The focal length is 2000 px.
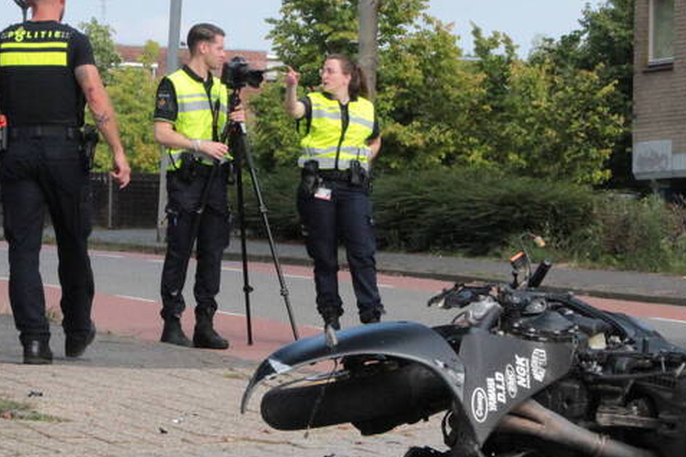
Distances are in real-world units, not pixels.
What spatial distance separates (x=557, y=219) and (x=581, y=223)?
1.20 ft

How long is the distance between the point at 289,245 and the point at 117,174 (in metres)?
23.1

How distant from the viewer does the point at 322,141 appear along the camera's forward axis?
42.6 ft

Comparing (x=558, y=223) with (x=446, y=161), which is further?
(x=446, y=161)

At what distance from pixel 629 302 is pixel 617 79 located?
3583cm

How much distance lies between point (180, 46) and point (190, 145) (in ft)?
83.8

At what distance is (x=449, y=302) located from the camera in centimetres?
653

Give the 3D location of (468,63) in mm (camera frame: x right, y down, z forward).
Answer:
(3921, -5160, 62626)

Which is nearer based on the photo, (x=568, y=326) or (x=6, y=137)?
(x=568, y=326)

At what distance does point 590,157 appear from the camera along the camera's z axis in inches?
2098

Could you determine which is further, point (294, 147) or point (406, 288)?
point (294, 147)

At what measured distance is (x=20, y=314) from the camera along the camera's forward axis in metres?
10.9

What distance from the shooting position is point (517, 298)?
6740 millimetres

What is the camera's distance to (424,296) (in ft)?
69.3

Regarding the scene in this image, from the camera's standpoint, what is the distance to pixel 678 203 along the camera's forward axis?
27.8 meters

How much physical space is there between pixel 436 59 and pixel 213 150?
47.8 meters

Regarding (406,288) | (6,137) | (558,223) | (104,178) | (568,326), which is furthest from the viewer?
(104,178)

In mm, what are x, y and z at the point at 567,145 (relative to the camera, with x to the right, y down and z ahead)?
(6002, -2212, 53479)

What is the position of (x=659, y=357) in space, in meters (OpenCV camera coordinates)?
(1.07, 0.44, 6.77)

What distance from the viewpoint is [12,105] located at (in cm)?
1070

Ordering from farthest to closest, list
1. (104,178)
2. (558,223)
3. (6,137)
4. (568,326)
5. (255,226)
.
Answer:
(104,178) → (255,226) → (558,223) → (6,137) → (568,326)

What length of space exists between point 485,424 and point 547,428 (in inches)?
10.3

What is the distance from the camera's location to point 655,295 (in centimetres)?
2054
